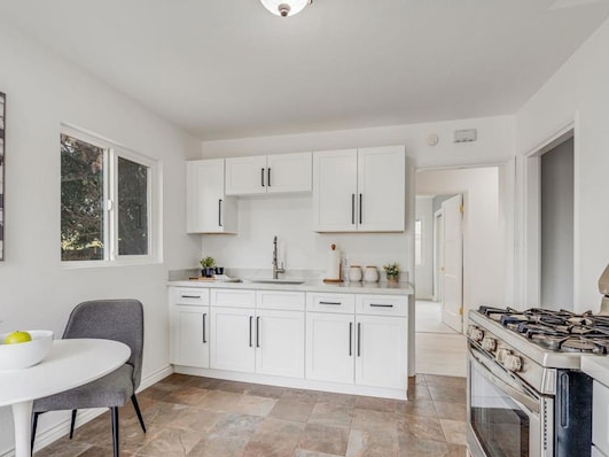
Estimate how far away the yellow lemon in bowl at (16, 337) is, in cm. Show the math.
Endpoints: (4, 339), (31, 336)
Actual size ≈ 11.0 cm
Size in pixels = √((31 - 4)² + (339 - 336)²) = 27 px
Focal length ≈ 340 px
Distance = focal length × actual size / size in pixels = 340 × 11.0 / 27 = 138.5 cm
